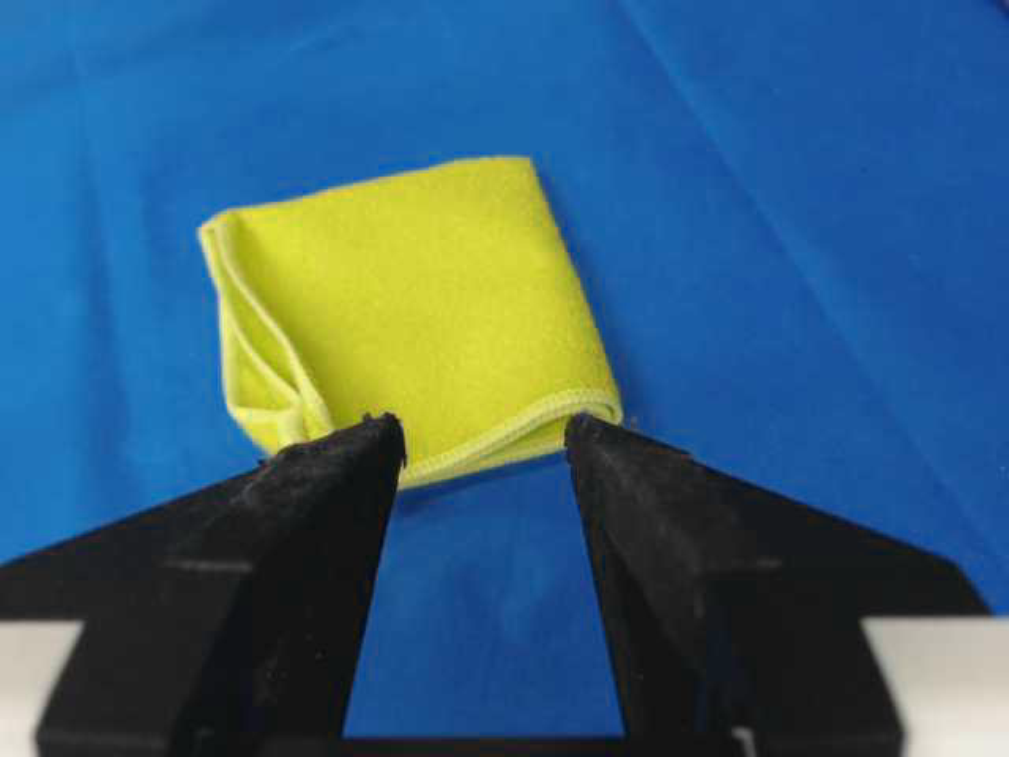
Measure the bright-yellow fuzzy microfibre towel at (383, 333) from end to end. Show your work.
Physical size ≈ 14.2 cm
Endpoints: (222, 369), (581, 291)
Size in the image = √((581 − 222)² + (369 − 291)²) = 367 px
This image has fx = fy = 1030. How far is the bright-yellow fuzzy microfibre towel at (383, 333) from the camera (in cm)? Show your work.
Depth = focal length × physical size ÷ size in the image = 1030 × 14.2 ÷ 367 = 39.9 cm
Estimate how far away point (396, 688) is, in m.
0.33
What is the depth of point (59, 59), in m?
0.57
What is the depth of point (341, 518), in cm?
11.1
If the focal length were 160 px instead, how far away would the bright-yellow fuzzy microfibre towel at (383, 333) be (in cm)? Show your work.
Depth = focal length × physical size ÷ size in the image = 160 × 14.2 ÷ 367 = 6.2 cm
